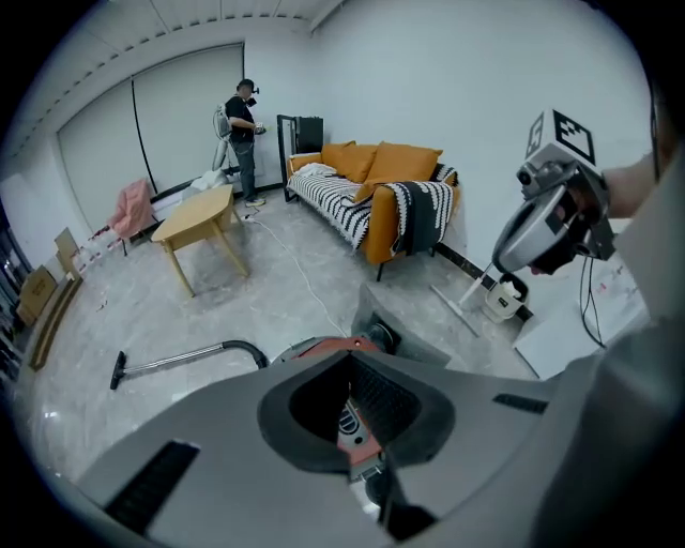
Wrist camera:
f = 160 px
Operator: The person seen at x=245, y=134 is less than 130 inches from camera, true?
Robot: yes
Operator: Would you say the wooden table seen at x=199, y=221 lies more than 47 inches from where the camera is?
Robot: no
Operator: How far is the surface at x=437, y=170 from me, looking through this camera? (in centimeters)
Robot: 87.0
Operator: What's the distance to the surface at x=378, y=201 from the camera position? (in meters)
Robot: 0.646
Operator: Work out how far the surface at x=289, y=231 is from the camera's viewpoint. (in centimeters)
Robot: 141.6
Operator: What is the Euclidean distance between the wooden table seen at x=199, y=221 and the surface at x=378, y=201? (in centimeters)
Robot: 88.8
